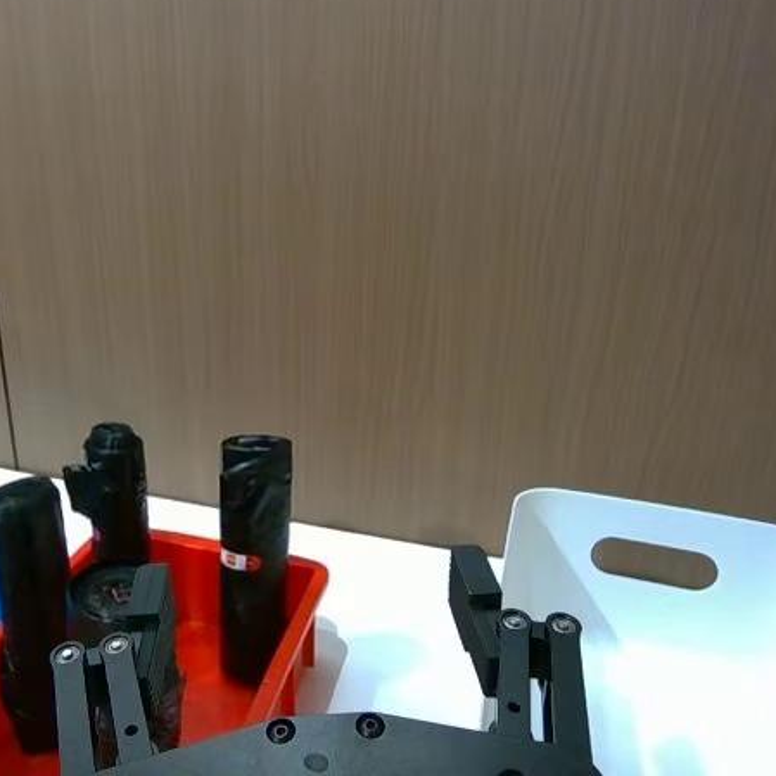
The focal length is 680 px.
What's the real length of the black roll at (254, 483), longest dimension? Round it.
6 inches
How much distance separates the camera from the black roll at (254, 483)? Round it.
16 inches
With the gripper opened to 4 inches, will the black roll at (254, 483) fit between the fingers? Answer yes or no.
yes
